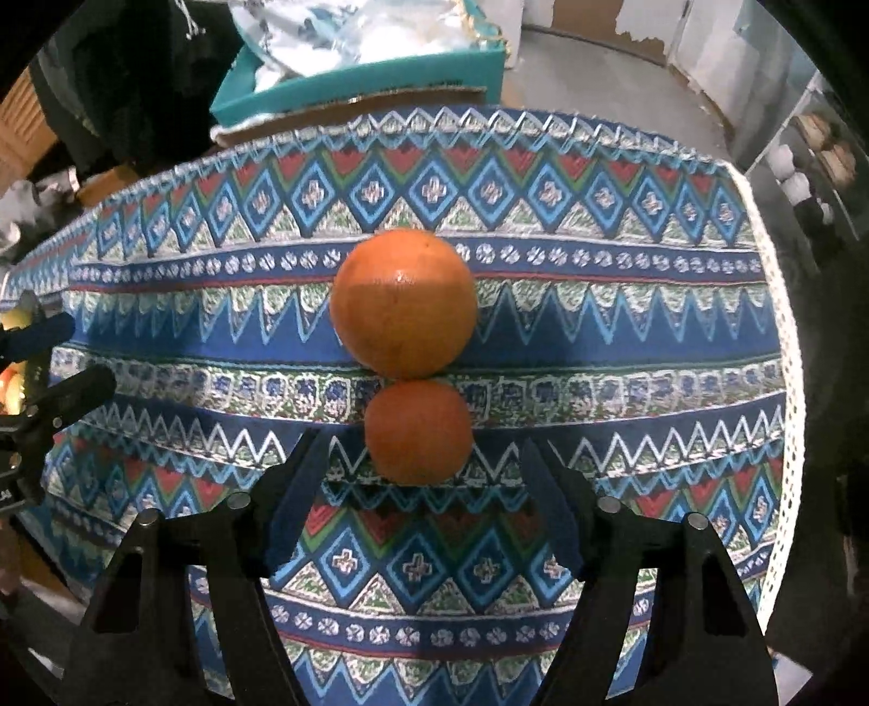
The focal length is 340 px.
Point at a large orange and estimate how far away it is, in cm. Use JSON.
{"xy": [402, 307], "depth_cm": 12.3}
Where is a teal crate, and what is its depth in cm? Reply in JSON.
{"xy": [475, 67], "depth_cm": 26.3}
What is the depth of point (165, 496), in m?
0.153
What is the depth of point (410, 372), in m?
0.134
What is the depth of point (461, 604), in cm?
13.1
